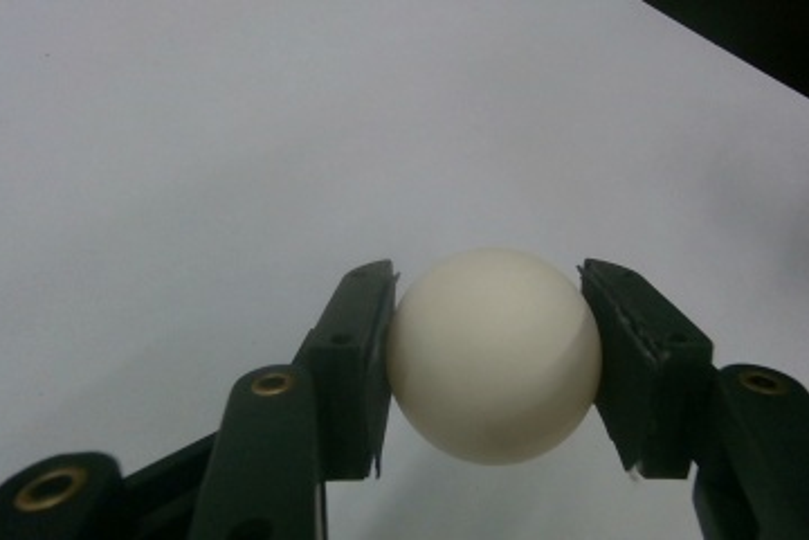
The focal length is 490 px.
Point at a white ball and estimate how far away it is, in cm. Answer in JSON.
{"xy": [495, 361], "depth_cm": 6.8}
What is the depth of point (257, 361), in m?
0.17
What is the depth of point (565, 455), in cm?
17.8
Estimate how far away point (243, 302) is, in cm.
18.2
